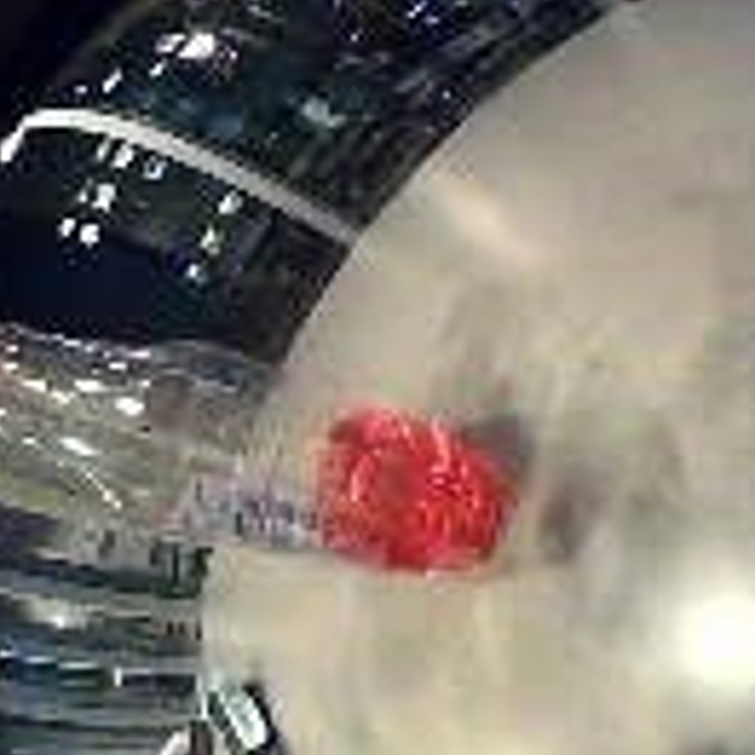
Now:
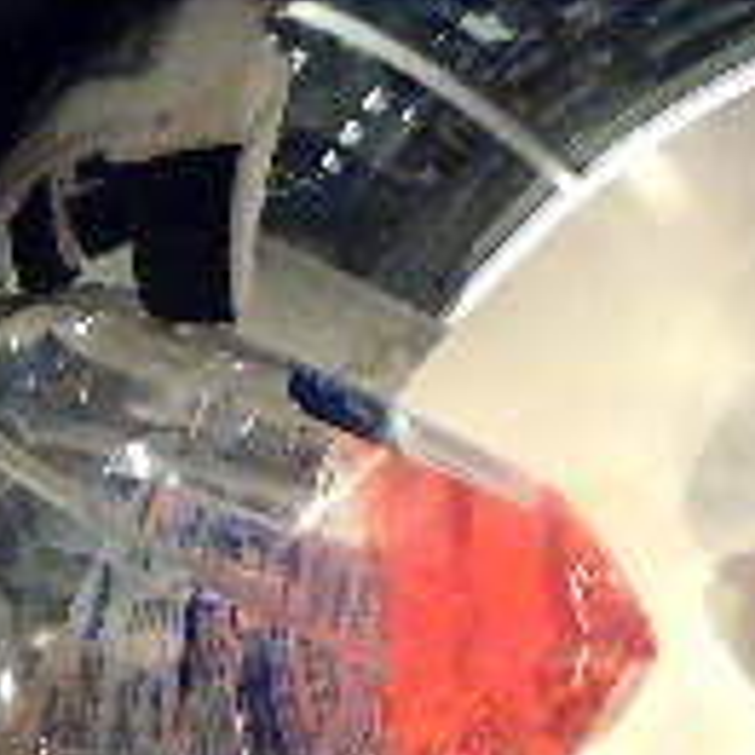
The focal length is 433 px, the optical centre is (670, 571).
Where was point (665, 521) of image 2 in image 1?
hidden
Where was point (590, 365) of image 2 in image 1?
[314, 412]
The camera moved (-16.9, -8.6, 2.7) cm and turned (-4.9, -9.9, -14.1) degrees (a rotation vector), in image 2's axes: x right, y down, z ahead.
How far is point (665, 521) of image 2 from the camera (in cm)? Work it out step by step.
In image 1: hidden, so can't triangulate
Depth by eye ≈ 26.1 cm
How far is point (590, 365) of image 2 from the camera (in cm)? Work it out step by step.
In image 1: (314, 412)
Lens distortion: too large to triangulate
Depth by eye ≈ 33.4 cm
